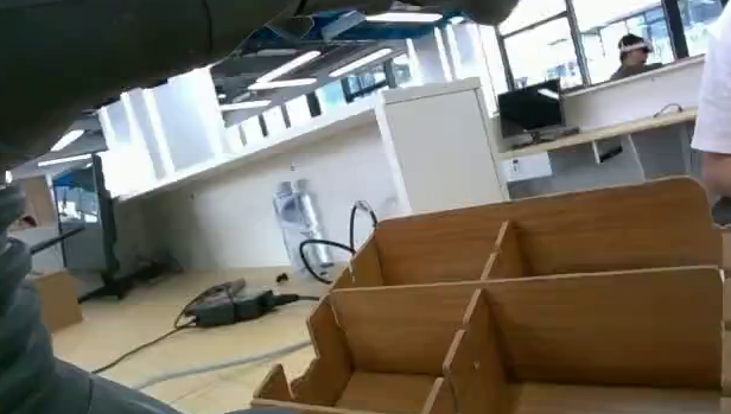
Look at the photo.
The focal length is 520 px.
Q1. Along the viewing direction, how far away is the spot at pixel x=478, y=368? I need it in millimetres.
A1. 245

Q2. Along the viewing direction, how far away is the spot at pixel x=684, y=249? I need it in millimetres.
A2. 249

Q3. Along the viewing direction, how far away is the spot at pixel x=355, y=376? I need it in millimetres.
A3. 320

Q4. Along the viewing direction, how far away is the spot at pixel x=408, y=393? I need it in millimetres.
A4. 291

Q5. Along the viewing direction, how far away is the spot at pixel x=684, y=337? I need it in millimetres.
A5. 220

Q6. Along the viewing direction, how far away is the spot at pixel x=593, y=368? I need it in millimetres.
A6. 245

